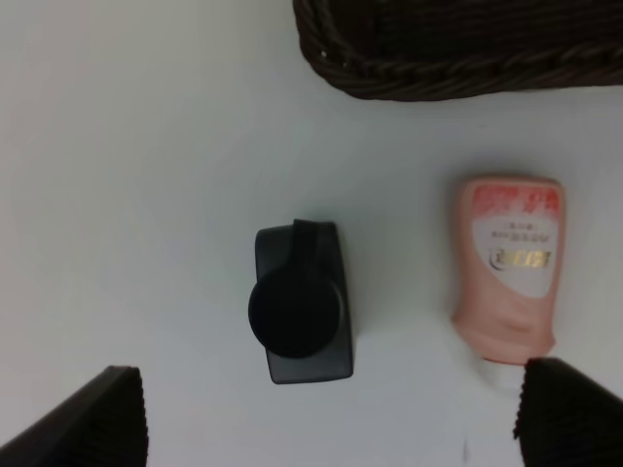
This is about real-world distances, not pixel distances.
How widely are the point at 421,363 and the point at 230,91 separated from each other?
18.7 centimetres

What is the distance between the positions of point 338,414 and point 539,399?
0.232m

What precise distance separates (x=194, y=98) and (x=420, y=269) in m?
0.161

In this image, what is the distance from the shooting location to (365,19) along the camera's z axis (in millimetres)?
330

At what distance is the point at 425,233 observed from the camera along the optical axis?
1.078 ft

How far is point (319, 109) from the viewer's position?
0.334 m

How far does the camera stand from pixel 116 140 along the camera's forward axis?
0.343m

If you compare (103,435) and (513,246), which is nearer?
(103,435)

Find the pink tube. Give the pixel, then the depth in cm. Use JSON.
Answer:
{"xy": [508, 264], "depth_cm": 29.4}

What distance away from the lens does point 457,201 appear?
31.0cm

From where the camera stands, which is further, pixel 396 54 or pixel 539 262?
pixel 396 54

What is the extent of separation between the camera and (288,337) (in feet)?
0.649

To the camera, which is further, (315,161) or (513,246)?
(315,161)

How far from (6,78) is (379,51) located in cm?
21.7

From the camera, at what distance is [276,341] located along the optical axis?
198 millimetres

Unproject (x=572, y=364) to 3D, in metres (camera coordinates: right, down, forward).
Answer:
(0.138, 0.068, 0.321)

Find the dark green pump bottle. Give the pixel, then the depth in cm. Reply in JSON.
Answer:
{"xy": [302, 305], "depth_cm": 19.8}

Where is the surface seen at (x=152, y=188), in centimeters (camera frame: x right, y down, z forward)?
(-9.5, -2.9, 34.1)

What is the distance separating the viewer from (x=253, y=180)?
33.7 cm

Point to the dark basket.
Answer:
[458,59]
